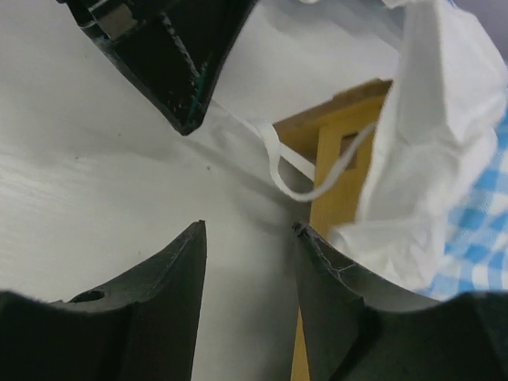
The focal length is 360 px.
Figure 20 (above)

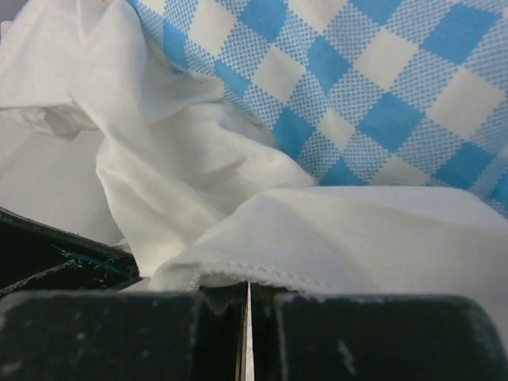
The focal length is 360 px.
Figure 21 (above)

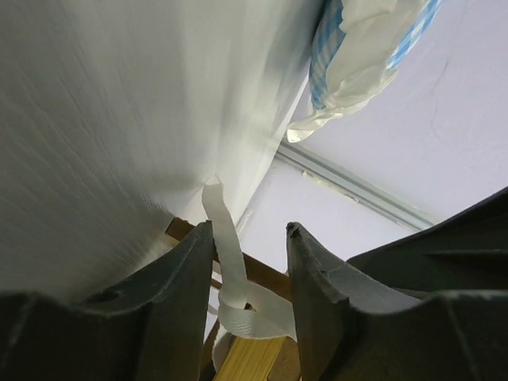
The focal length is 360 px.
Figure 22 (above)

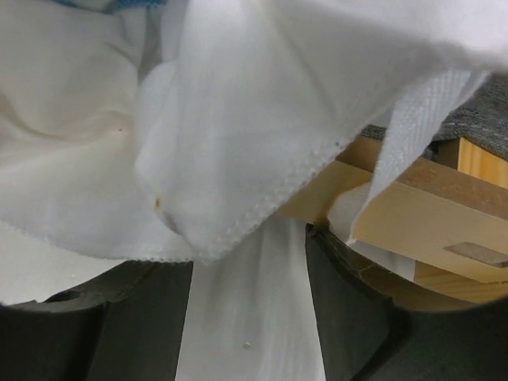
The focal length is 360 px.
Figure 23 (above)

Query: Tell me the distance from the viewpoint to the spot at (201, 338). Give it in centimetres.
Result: 16.0
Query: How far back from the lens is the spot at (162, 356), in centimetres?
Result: 9.3
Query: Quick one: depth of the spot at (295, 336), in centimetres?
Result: 16.7
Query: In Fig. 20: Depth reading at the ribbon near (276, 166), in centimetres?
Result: 21.1
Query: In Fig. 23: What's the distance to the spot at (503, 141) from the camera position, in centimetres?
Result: 12.0
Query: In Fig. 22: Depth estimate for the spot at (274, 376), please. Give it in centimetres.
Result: 15.4
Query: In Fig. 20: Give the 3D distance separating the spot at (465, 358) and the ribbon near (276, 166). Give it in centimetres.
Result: 17.9
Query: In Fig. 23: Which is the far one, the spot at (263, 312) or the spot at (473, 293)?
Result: spot at (263, 312)
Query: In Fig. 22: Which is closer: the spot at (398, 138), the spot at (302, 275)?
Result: spot at (302, 275)
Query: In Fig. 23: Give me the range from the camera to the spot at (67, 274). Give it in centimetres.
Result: 15.8
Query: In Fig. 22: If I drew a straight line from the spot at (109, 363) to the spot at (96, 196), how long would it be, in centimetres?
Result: 3.7
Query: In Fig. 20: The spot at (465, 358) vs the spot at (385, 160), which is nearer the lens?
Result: spot at (465, 358)
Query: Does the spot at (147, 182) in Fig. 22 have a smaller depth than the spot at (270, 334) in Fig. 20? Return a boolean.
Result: True
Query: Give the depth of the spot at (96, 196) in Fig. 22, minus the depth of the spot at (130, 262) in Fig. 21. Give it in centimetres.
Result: -11.6
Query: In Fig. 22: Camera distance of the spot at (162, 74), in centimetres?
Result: 7.5
